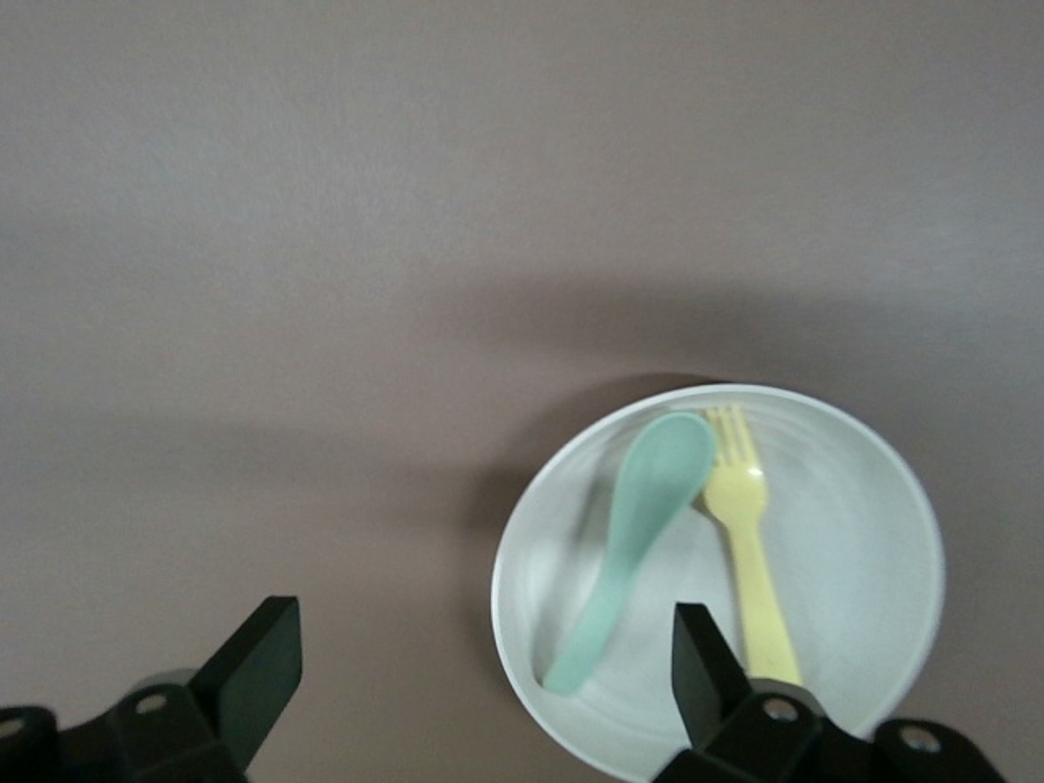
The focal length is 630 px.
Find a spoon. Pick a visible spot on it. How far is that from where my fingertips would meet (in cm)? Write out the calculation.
Where the fingertips would meet: pixel (487, 637), depth ≈ 16.4 cm
Spoon: pixel (664, 468), depth ≈ 27.8 cm
Ahead = object depth − fingertip depth = 27.8 − 16.4 = 11.4 cm
Right of the fingertips ≈ 7.1 cm
Down from the fingertips ≈ -3.1 cm
Straight-line distance = √(ahead² + right² + down²) = √(11.4² + 7.1² + (-3.1)²) = 13.8 cm
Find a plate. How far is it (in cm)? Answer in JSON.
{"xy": [850, 530], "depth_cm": 29.8}
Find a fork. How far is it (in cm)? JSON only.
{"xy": [738, 490], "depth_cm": 28.1}
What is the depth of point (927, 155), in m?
0.269
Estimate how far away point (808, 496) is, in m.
0.297
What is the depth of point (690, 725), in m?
0.133
